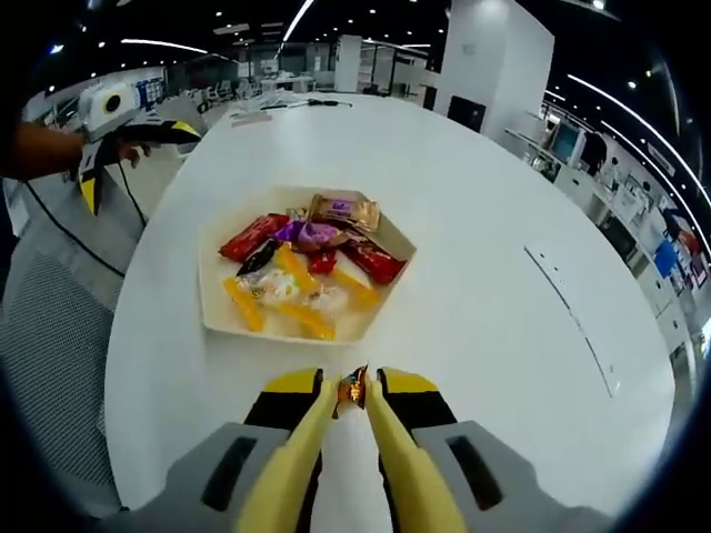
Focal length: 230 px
Question: Depth to the spot at [274, 352], please. Measure in inches. No need to be exact.
Answer: Looks like 7 inches.

Question: depth of the white round desk at [478, 278]
Measure in inches. No need to be exact.
Answer: Depth: 10 inches.

Question: Tell me the distance between the camera and the spot at [244, 92]. Measure in inches. No need to be exact.
Answer: About 170 inches.

Question: How far does the camera sit from the spot at [412, 285], in inches? No need to be exact.
Answer: The spot at [412, 285] sits about 9 inches away.

Question: In this image, which is closer: the spot at [169, 268] or the spot at [430, 168]?
Answer: The spot at [169, 268].

Question: Work out which of the spot at [257, 141] and the spot at [192, 127] is closer to the camera.
Answer: That's the spot at [257, 141].

Question: The white round desk at [478, 278] and the spot at [257, 141]: distance, in inches? No need to be exact.
Answer: Roughly 22 inches in a straight line.

